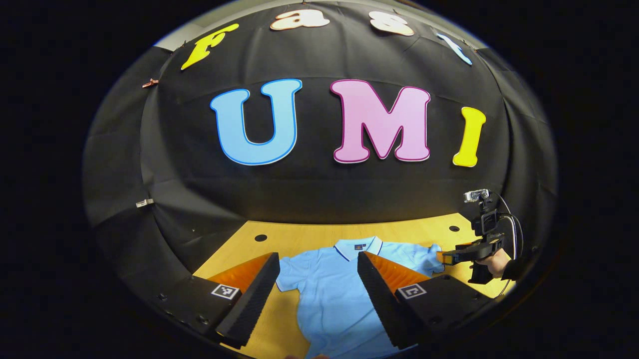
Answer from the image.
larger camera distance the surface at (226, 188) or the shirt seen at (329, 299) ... The surface at (226, 188).
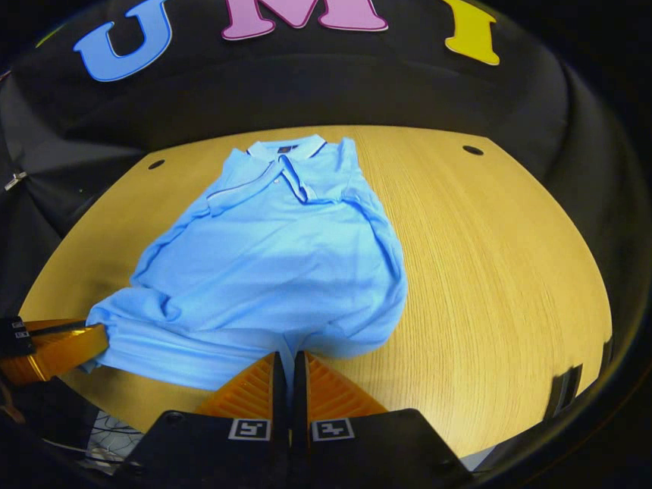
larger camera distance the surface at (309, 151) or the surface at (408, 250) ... The surface at (309, 151).
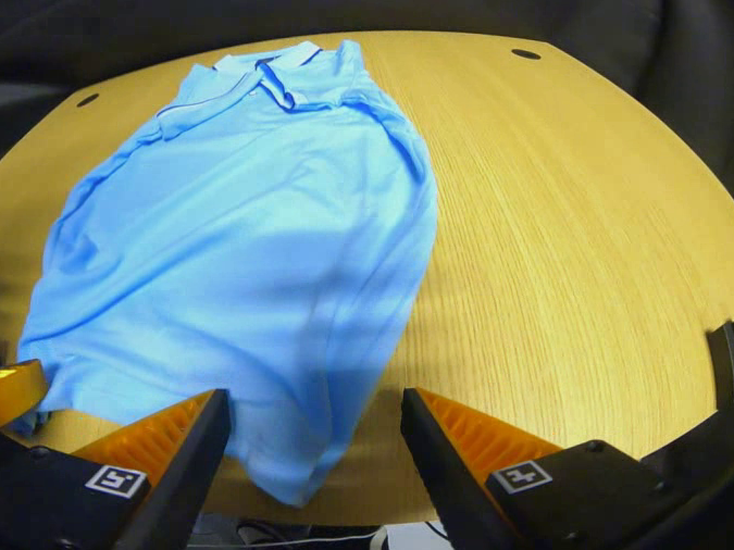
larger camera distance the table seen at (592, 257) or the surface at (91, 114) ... The surface at (91, 114).
